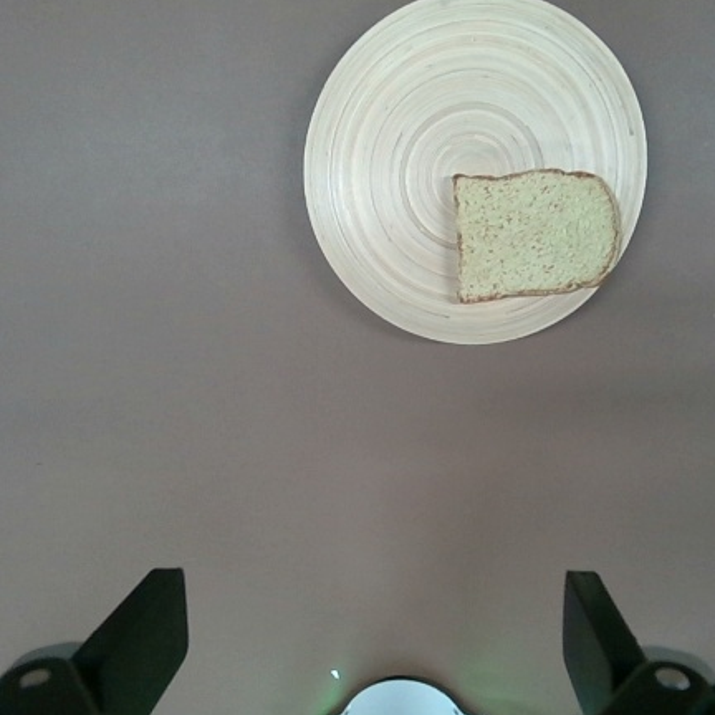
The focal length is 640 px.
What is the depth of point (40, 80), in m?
0.589
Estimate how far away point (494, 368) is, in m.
0.647
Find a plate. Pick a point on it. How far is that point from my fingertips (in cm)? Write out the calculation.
Where the fingertips would meet: pixel (375, 608), depth ≈ 16.4 cm
Plate: pixel (479, 78), depth ≈ 56.7 cm
Forward = object depth - fingertip depth = 56.7 - 16.4 = 40.3 cm
Right of the fingertips ≈ 6.7 cm
Down from the fingertips ≈ -31.8 cm
Distance = √(forward² + right² + down²) = √(40.3² + 6.7² + (-31.8)²) = 51.8 cm
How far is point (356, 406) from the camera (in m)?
0.658
